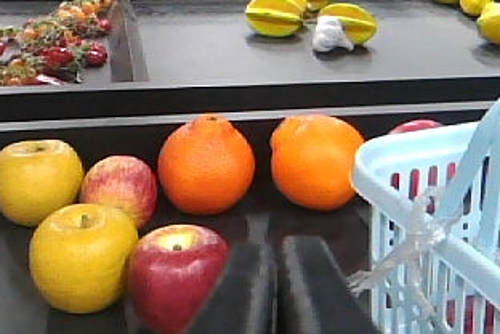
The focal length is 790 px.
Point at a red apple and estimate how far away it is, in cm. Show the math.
Position in the image: (175, 268)
Edges: (140, 320), (200, 226)
Span in pixels = √((200 - 140)² + (320 - 226)²) = 112 px
Actual span ≈ 7.9 cm
Depth = focal length · actual span / span in pixels = 790 · 7.9 / 112 = 55.7 cm
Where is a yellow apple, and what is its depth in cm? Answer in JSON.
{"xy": [36, 175], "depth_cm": 70.6}
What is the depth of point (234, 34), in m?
1.37
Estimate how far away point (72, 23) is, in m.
1.31
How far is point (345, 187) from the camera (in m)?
0.76
